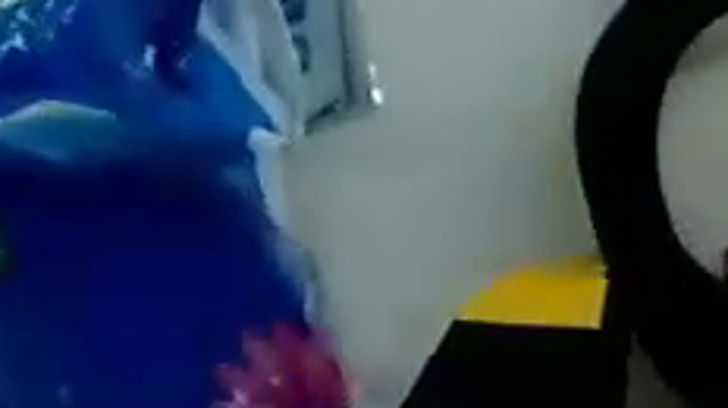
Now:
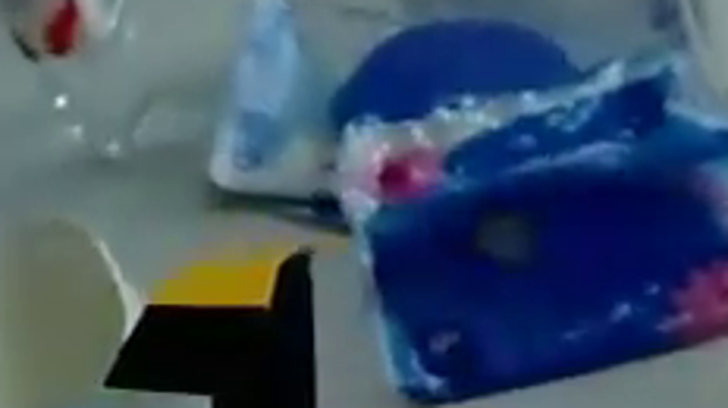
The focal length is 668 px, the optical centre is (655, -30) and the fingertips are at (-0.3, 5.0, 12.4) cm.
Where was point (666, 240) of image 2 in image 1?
[203, 273]
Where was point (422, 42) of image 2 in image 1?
out of view
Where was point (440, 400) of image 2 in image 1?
out of view
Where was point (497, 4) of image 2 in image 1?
out of view
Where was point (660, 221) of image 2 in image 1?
[189, 239]
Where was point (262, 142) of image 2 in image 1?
out of view
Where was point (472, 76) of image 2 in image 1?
out of view
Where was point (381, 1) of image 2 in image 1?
out of view
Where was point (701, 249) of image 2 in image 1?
[256, 299]
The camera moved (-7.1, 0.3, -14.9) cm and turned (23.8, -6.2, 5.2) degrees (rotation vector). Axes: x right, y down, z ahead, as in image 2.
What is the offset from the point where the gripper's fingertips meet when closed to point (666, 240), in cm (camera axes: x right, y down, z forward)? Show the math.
Same point in image 1: (203, 273)
Lens distortion: too large to triangulate
Depth by eye ≈ 21.3 cm
Right of the camera ≈ 0.4 cm
Down from the camera ≈ 9.1 cm
From the fingertips = (right, down, depth) - fingertips = (0.4, 9.1, 21.3) - (-0.3, 5.0, 12.4) = (0.7, 4.1, 8.9) cm
If I closed now, would that point be between the fingertips? no
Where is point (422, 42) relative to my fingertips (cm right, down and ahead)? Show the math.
Same point in image 1: out of view, so can't triangulate
Depth by eye ≈ 27.8 cm
Right of the camera ≈ -10.2 cm
Down from the camera ≈ 3.1 cm
From the fingertips = (right, down, depth) - fingertips = (-10.2, 3.1, 27.8) - (-0.3, 5.0, 12.4) = (-9.9, -1.9, 15.4) cm
If I closed now, would that point be between the fingertips? no
